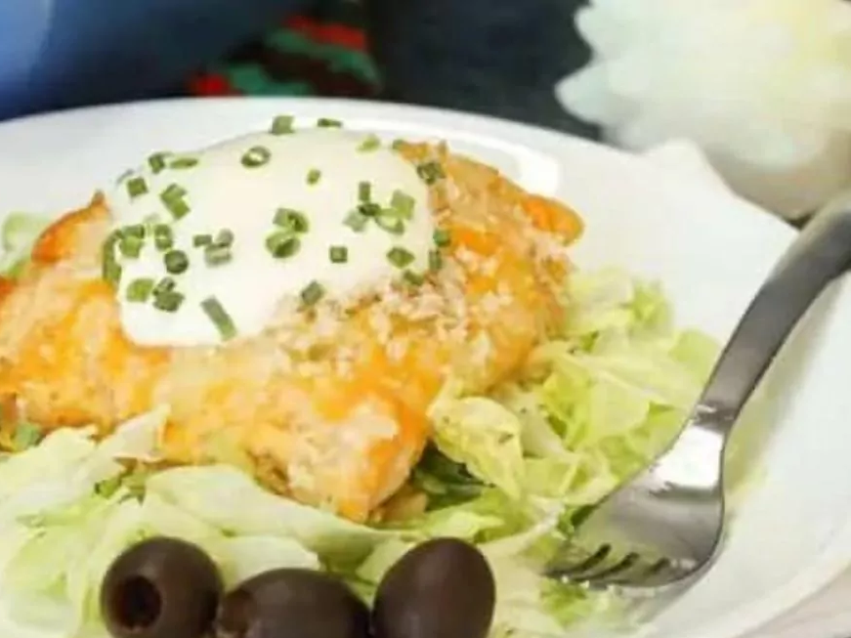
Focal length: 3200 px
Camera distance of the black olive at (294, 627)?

Somewhere near 528 millimetres.

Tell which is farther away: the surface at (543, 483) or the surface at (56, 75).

The farther one is the surface at (56, 75).

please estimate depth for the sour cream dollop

Somewhere near 592 millimetres.

